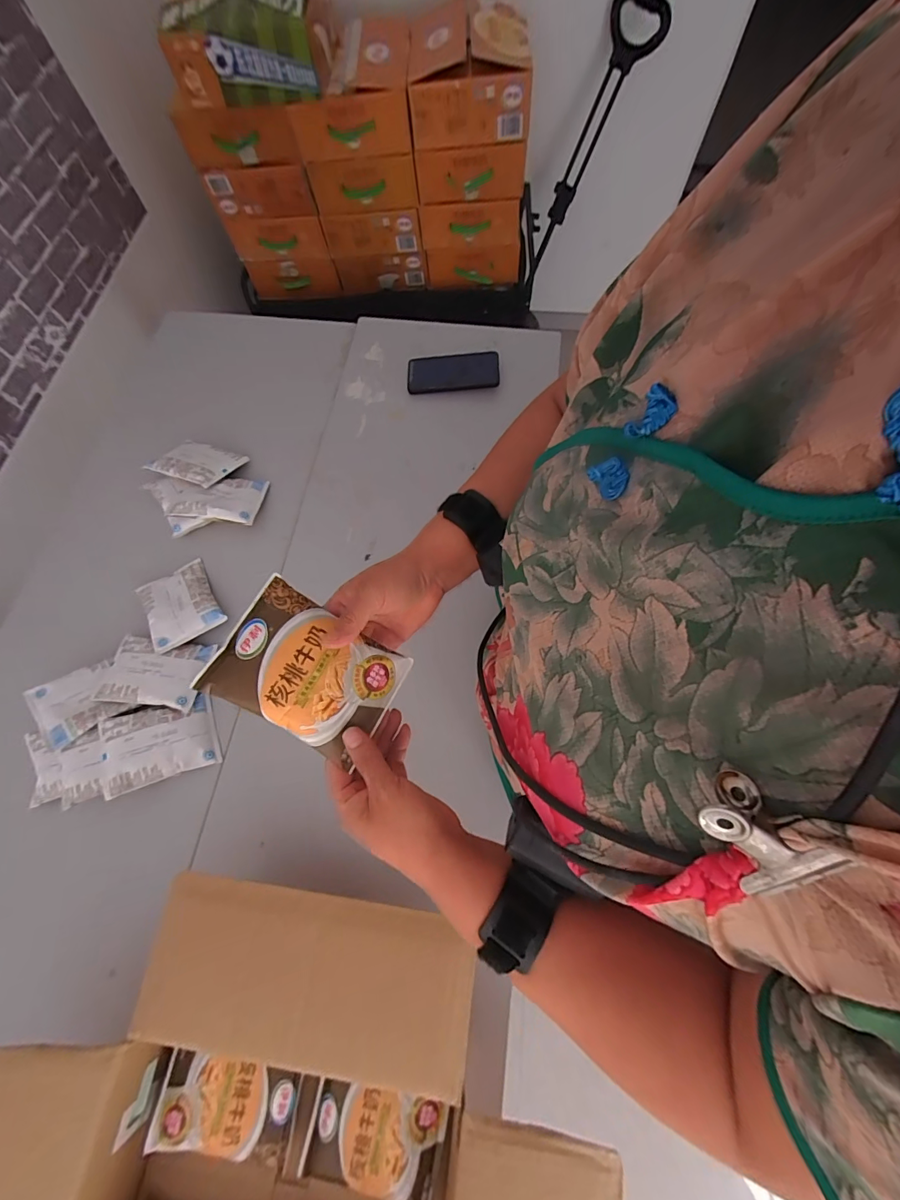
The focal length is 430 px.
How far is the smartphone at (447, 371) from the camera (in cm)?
77.5
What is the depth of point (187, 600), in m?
0.62
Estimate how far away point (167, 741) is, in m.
0.55
